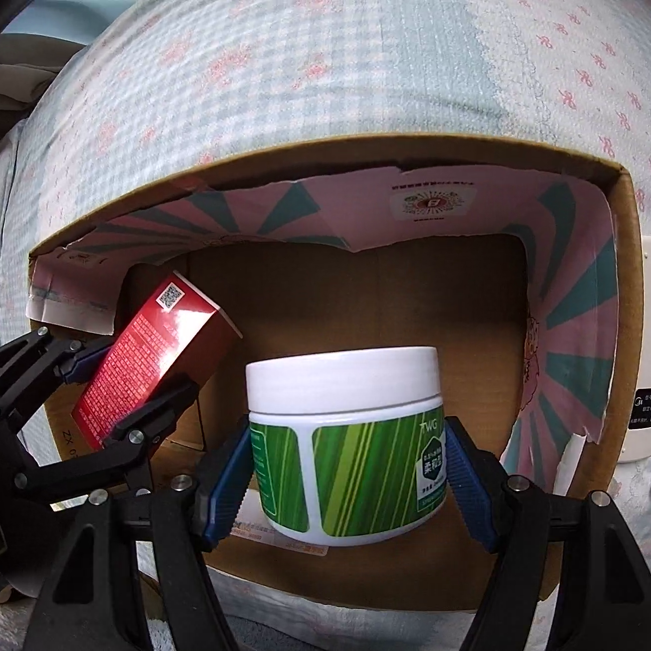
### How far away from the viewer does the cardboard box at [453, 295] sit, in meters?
0.160

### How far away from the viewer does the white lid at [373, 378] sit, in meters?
0.079

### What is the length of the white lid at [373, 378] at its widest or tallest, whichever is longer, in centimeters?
6.0

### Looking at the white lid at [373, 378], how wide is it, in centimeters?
1.6

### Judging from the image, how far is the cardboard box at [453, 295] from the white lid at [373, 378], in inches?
4.0

